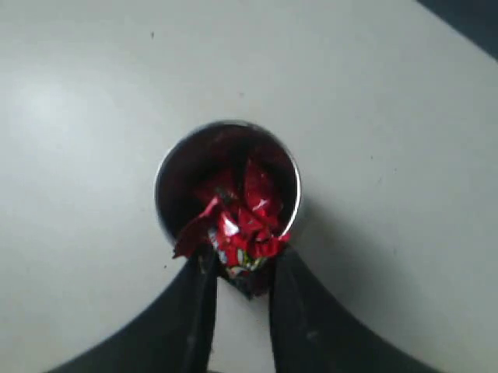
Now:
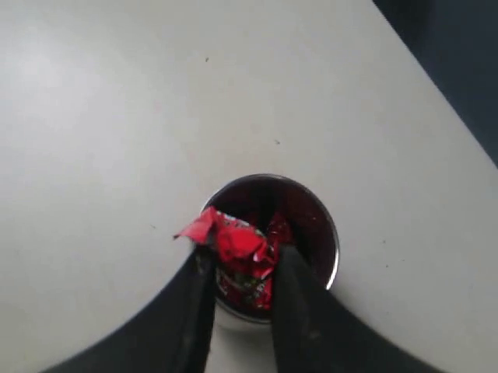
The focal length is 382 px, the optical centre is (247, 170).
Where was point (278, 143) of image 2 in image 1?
[241, 95]
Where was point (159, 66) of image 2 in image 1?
[109, 57]
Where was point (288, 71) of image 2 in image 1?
[233, 20]
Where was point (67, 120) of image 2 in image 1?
[39, 135]
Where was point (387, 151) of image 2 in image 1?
[353, 69]
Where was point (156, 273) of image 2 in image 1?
[157, 251]
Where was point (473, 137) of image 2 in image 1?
[441, 25]
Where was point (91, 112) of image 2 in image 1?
[58, 121]
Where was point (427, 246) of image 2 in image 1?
[416, 150]
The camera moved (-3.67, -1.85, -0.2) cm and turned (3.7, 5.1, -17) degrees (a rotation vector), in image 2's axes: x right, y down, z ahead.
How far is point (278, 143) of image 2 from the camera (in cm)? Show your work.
Match in image 1: (241, 95)
Lens distortion: small
Without the rotation = (241, 95) rotated by (-3.7, -5.1, 17) degrees = (226, 116)
Parallax in x = 226 - 278 = -52 px
Pixels from centre = 226 - 247 = -21 px
Depth = (focal length · move right - pixels from centre · move ahead) / parallax = (382 · (-3.67) - (-21) · (-0.2)) / (-52) = (-1401.94 - 4.2) / (-52) = -1406.14 / (-52) = 27.0 cm
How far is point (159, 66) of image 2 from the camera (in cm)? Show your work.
Match in image 1: (109, 57)
Lens distortion: small
Without the rotation = (109, 57) rotated by (-3.7, -5.1, 17) degrees = (110, 39)
Parallax in x = 110 - 159 = -49 px
Pixels from centre = 110 - 247 = -137 px
Depth = (focal length · move right - pixels from centre · move ahead) / parallax = (382 · (-3.67) - (-137) · (-0.2)) / (-49) = (-1401.94 - 27.4) / (-49) = -1429.34 / (-49) = 29.2 cm
